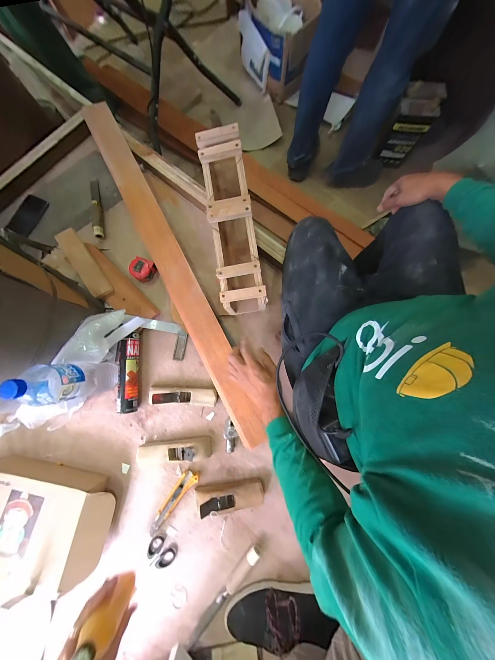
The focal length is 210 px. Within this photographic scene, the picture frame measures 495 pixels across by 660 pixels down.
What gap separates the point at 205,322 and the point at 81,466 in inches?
19.08

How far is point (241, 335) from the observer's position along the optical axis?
23.66 inches

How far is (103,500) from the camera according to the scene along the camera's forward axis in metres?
0.49

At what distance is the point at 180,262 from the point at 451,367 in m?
0.60

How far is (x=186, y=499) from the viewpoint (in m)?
0.55

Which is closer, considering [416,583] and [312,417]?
[416,583]

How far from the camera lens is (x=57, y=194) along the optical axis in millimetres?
647

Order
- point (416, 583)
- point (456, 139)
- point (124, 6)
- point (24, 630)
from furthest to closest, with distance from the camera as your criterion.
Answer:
point (456, 139), point (124, 6), point (24, 630), point (416, 583)

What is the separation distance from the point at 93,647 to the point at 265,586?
35.5cm

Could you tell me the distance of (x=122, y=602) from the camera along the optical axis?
39.1cm

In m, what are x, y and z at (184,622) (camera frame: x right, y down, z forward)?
(-0.149, 0.693, 0.506)

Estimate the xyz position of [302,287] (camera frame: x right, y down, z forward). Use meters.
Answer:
(0.126, -0.096, 0.487)

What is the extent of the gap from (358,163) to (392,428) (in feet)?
3.97

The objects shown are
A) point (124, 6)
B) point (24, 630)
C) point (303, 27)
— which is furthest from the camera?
point (303, 27)

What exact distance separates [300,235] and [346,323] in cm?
26.0

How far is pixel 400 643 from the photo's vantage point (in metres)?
0.11

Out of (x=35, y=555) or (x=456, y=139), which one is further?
(x=456, y=139)

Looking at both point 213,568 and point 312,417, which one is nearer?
point 312,417

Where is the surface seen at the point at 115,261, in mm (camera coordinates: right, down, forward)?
(-391, -205, 635)

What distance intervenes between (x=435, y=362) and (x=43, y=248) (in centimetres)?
79.5

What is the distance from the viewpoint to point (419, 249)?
47.9 centimetres

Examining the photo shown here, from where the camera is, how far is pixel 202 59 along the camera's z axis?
864 mm

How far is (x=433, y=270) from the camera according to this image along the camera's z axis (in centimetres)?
47.5
